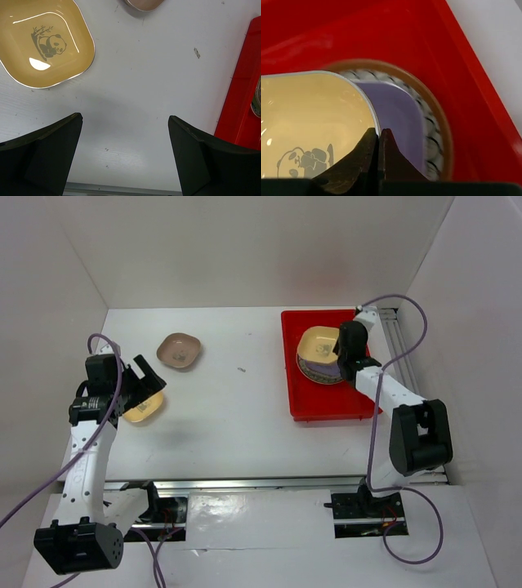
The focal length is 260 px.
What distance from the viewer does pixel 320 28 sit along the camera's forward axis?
35.4cm

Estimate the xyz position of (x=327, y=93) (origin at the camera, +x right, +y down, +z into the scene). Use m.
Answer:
(-0.042, -0.003, 0.169)

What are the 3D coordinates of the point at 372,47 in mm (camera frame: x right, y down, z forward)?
(-25, -67, 340)

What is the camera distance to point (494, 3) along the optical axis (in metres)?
0.348

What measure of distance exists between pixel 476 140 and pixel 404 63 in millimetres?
127

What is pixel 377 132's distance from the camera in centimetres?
13.4

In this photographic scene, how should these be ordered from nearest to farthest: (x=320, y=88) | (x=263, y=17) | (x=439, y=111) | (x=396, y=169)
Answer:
(x=396, y=169)
(x=320, y=88)
(x=439, y=111)
(x=263, y=17)

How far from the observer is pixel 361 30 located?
348 mm

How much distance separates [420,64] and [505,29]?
4.79 inches

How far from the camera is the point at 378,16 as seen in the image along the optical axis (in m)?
0.352

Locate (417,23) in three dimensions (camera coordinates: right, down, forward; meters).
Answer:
(0.034, -0.098, 0.339)

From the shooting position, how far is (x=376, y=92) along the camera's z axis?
267 millimetres

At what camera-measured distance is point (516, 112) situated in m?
0.301

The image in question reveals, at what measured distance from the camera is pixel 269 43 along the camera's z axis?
1.139 ft

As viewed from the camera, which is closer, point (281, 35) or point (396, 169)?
point (396, 169)

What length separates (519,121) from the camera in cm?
29.8

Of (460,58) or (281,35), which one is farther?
(281,35)

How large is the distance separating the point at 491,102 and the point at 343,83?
136 millimetres

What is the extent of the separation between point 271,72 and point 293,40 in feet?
0.175

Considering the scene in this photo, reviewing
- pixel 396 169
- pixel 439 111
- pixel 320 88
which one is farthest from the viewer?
pixel 439 111

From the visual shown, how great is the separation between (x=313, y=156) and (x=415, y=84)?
5.63 inches

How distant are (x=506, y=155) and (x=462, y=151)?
64mm

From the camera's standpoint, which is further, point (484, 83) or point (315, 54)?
point (315, 54)
